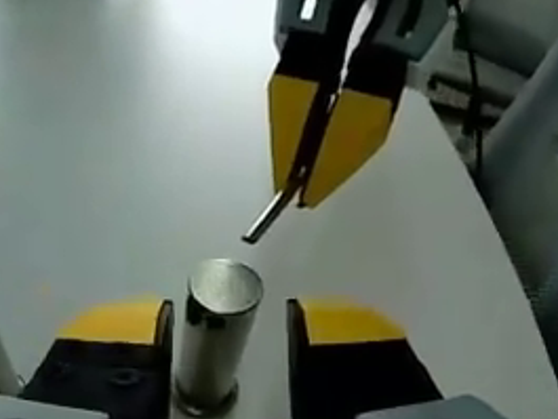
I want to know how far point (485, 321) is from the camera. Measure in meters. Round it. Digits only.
0.22
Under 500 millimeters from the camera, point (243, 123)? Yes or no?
Yes.
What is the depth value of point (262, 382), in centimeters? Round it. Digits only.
17
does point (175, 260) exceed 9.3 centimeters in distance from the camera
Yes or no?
Yes.
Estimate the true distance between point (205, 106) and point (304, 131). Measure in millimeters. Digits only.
192
